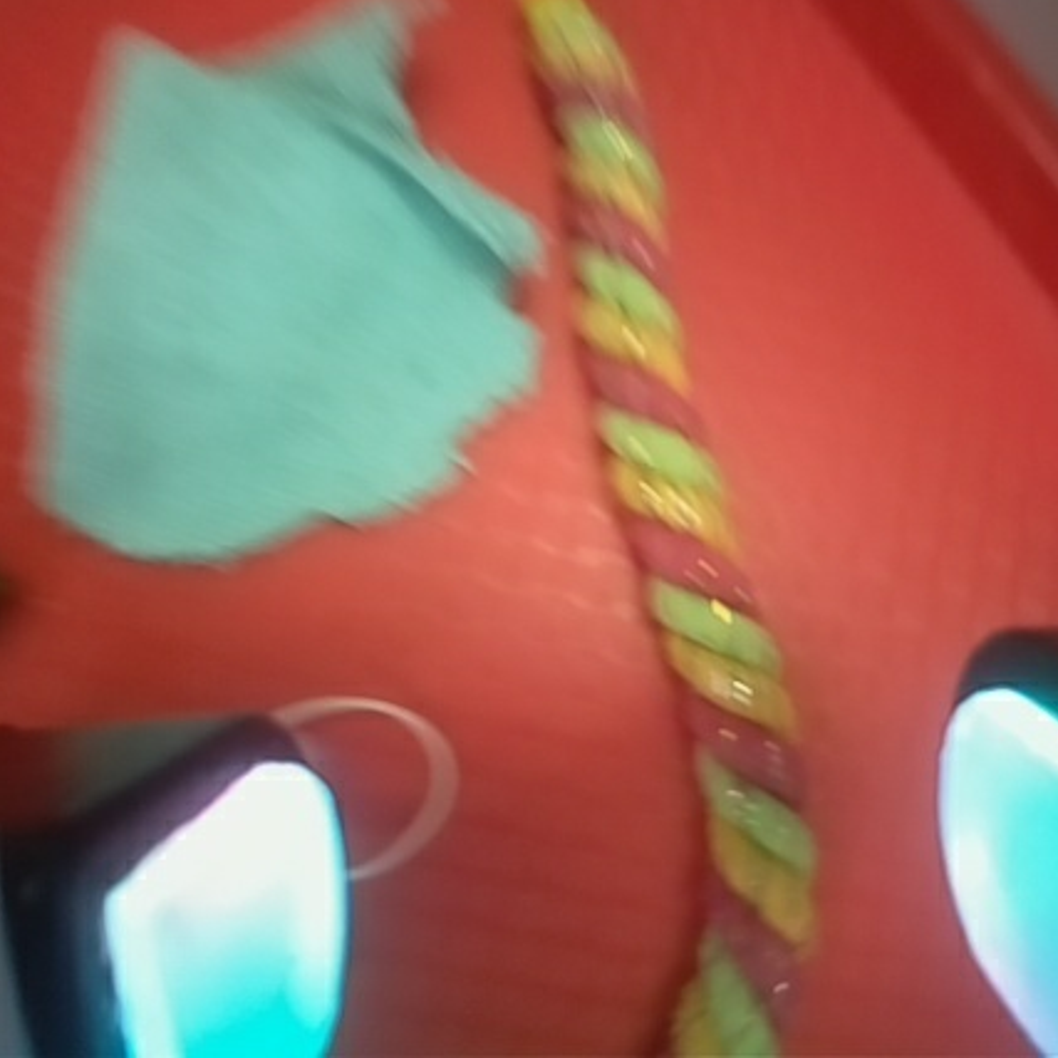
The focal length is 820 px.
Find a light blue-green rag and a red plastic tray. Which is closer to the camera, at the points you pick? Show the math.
Light blue-green rag: at (281, 338), depth ≈ 14.1 cm
Red plastic tray: at (987, 424), depth ≈ 16.1 cm
Comparison: 14.1 < 16.1
Closer to the camera: light blue-green rag
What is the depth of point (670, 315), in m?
0.149
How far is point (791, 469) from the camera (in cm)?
15.6
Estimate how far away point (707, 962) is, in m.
0.125
